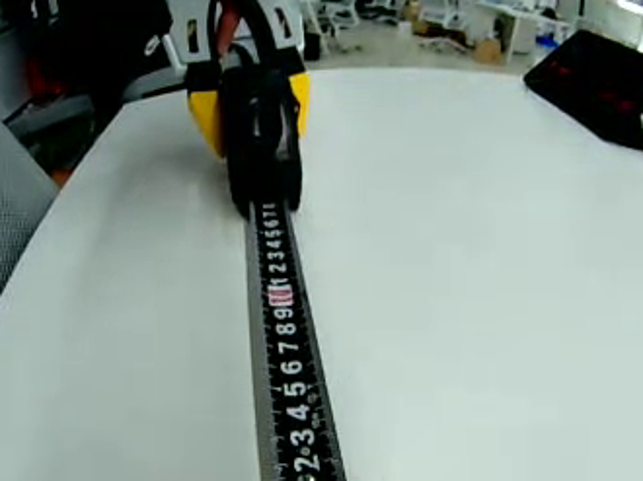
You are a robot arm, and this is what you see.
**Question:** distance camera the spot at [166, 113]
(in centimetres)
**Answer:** 47.0 cm from the camera.

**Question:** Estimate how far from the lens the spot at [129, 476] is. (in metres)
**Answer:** 0.126 m from the camera.

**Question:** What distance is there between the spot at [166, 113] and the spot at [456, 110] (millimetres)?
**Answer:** My estimate is 340 mm.

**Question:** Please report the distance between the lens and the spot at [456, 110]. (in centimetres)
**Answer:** 42.5 cm from the camera.

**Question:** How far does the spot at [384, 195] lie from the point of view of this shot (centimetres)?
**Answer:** Roughly 28.0 cm from the viewpoint.

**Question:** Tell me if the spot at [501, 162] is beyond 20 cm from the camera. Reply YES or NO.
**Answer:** YES

